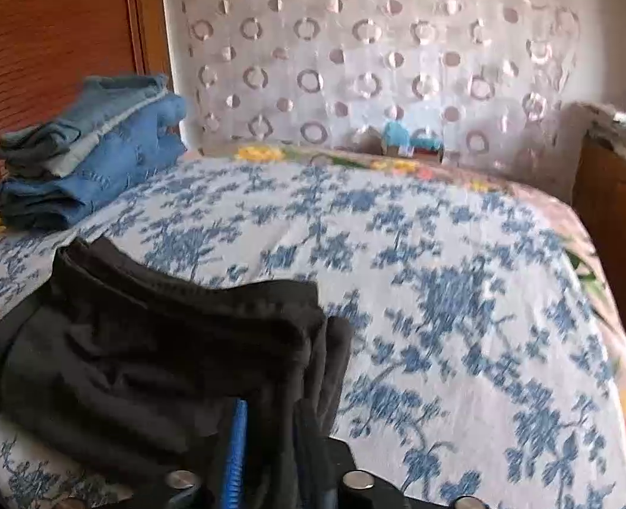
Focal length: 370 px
Query: Depth of the surface at [516, 376] from the viewer?
(1) 187 millimeters (2) 87 millimeters
Result: (1)
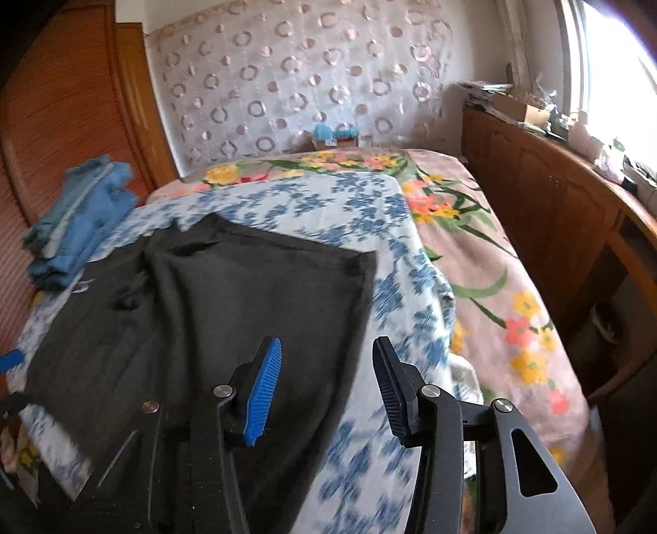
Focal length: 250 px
Query: Depth of the surface at [536, 355] from the viewer?
(1) 65 millimeters (2) 132 millimeters (3) 267 millimeters
Result: (3)
